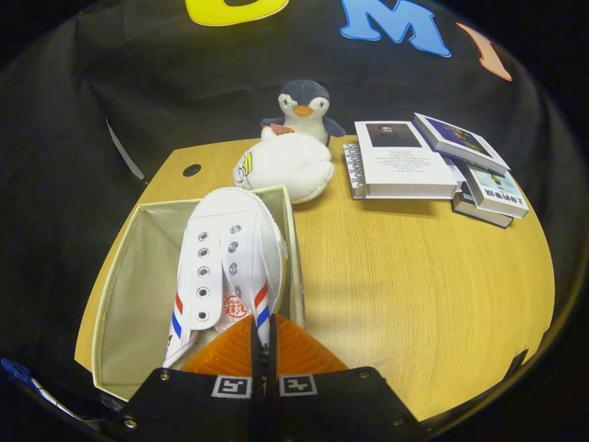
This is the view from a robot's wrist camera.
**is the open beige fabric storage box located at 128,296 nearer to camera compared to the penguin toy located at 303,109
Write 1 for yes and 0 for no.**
1

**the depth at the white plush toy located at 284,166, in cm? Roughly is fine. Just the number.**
37

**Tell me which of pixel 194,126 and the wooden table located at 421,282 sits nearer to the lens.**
wooden table located at 421,282

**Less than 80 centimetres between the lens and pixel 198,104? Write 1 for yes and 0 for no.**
1

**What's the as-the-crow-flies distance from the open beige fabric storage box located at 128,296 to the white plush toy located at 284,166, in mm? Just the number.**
327

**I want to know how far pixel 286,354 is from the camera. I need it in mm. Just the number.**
92

